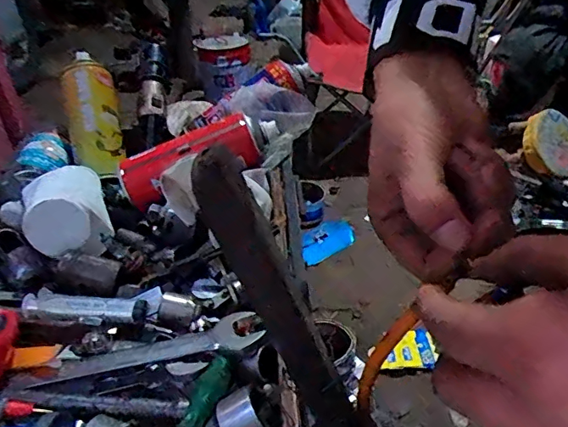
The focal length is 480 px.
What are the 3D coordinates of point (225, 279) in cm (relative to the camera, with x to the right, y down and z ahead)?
(-5.8, 6.6, 47.8)

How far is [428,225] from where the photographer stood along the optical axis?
0.217 metres

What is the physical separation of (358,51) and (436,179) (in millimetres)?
2139

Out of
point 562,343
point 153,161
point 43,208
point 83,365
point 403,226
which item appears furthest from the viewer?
point 153,161

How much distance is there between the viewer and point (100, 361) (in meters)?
0.393

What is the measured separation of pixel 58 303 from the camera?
0.425m

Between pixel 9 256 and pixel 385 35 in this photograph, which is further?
pixel 9 256

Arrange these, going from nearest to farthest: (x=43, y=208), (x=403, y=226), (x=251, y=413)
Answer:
(x=403, y=226), (x=251, y=413), (x=43, y=208)

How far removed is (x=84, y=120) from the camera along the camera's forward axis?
0.593m

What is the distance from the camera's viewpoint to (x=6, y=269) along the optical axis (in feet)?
1.562

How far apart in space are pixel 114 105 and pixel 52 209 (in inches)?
8.50

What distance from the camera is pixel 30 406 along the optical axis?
1.183 ft

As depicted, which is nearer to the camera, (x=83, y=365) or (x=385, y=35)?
(x=385, y=35)

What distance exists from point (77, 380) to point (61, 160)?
0.306m

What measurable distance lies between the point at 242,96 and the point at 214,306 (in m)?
0.269

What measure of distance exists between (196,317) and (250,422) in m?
0.120

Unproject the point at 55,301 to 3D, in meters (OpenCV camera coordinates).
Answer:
(-0.203, 0.078, 0.426)

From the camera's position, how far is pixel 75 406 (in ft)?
1.198

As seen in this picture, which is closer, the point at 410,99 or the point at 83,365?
the point at 410,99

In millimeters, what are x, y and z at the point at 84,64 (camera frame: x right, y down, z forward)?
(-255, -190, 613)

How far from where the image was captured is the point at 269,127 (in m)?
0.569

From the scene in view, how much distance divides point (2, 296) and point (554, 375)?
481 mm

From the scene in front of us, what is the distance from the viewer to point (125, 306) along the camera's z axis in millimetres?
423
